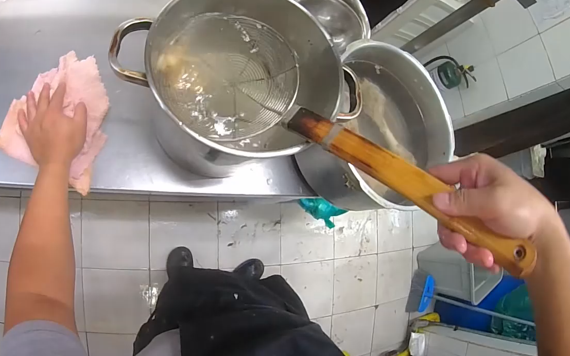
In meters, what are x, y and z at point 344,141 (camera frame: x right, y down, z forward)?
(0.064, -0.039, 0.332)

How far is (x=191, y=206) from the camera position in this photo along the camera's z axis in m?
1.33

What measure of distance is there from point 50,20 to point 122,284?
3.539 ft

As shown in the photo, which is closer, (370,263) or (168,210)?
(168,210)

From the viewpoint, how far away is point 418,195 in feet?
0.89

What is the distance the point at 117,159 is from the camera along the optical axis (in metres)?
0.49

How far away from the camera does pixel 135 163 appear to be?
499 millimetres

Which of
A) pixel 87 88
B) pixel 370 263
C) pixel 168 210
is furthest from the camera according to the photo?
pixel 370 263

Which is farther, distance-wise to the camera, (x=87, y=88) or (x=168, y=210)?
(x=168, y=210)

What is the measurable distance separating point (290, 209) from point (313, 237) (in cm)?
18.1

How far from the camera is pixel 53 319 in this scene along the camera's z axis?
9.54 inches

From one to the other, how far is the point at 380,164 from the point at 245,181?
32.5 centimetres

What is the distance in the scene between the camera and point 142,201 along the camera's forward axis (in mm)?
1251

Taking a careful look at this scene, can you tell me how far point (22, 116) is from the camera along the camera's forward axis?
388mm

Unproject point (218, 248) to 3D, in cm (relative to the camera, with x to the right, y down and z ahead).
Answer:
(-29.0, 31.8, 136.4)

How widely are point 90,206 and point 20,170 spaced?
80.9 centimetres

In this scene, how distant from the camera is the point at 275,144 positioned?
44.1cm

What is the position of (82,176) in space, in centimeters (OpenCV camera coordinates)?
(-32.9, -0.2, 44.3)

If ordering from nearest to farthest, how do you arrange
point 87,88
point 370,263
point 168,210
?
point 87,88, point 168,210, point 370,263

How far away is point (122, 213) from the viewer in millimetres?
1218

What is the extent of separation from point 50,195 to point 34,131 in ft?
0.42

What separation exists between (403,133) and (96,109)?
23.77 inches
